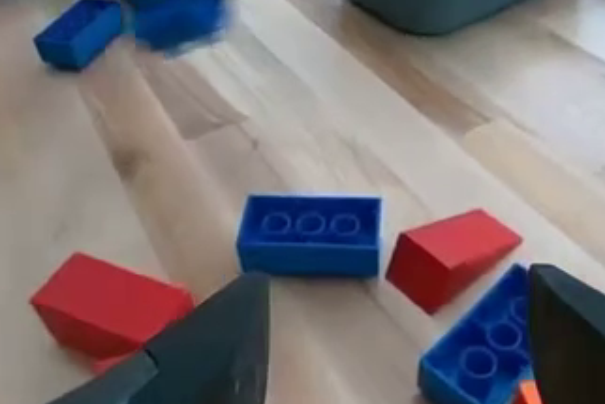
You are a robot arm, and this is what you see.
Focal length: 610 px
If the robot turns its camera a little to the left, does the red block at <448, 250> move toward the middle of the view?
No
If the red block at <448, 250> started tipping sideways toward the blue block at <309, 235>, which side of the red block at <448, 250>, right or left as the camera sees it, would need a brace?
Left
